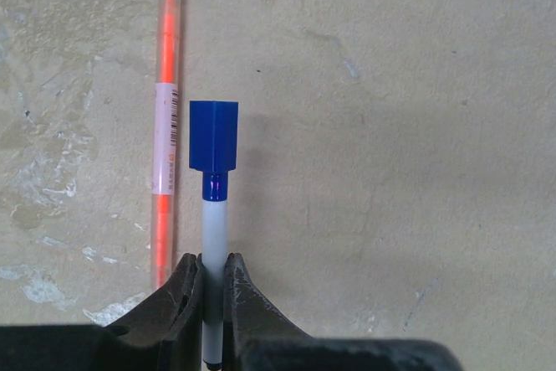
Side to side, the width of the dark blue cap is about 1.5 centimeters.
Lengthwise, the dark blue cap comes in at around 3.2 centimeters.
